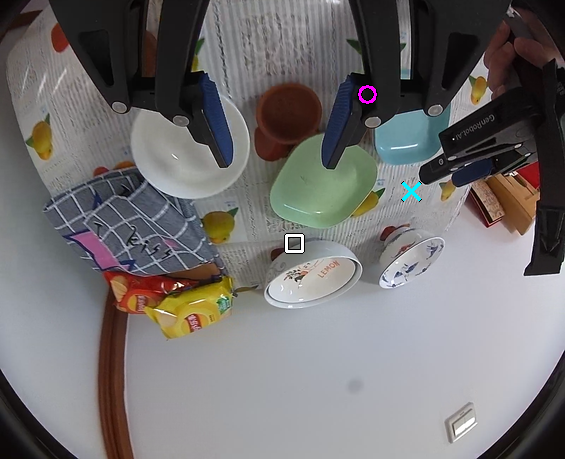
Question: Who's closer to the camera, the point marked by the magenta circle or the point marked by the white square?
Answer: the point marked by the magenta circle

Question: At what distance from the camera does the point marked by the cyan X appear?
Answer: about 365 millimeters

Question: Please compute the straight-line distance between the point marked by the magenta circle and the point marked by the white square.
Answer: about 357 millimeters

